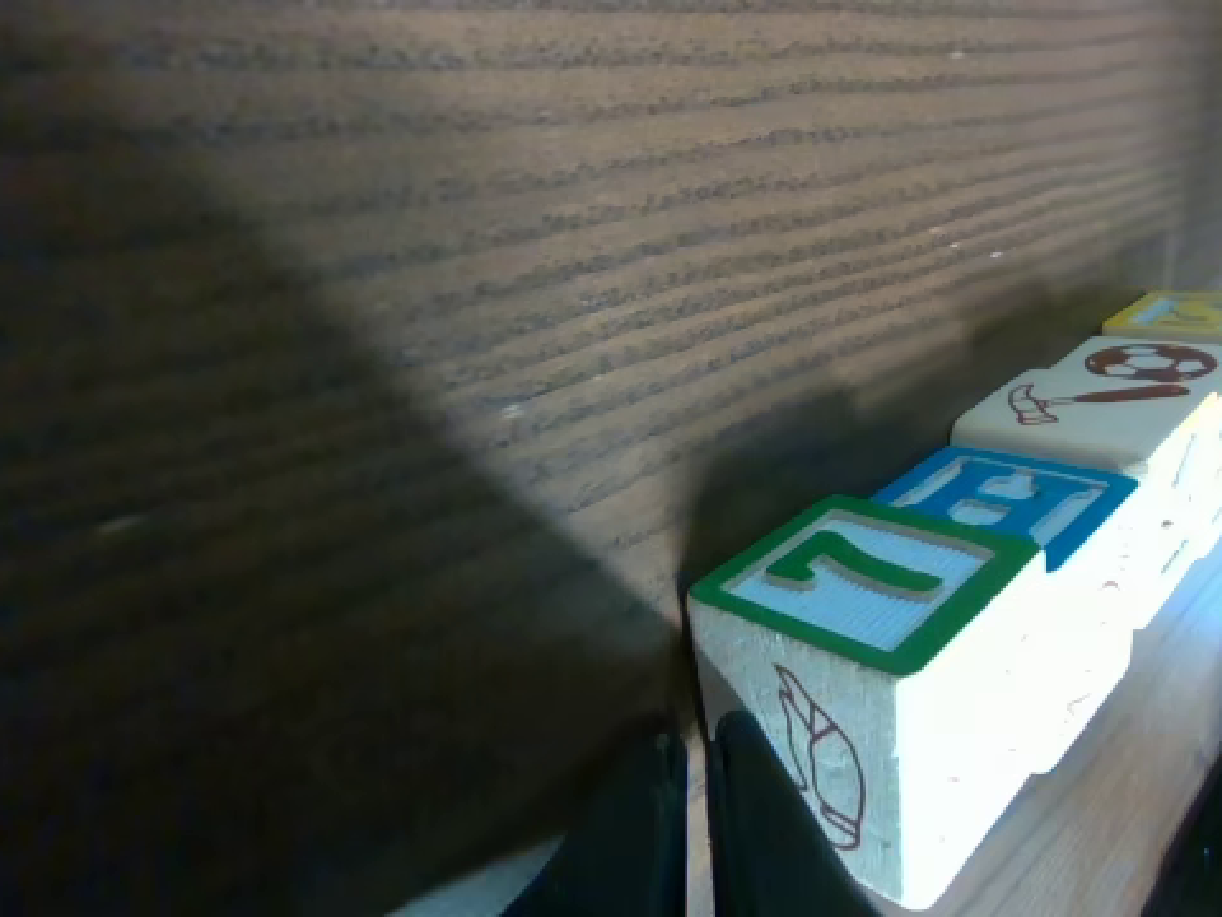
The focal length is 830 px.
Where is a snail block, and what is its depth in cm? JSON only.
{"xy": [869, 625], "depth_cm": 8.4}
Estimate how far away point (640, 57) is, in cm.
7.9
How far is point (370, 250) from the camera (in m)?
0.064
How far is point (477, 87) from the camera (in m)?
0.068
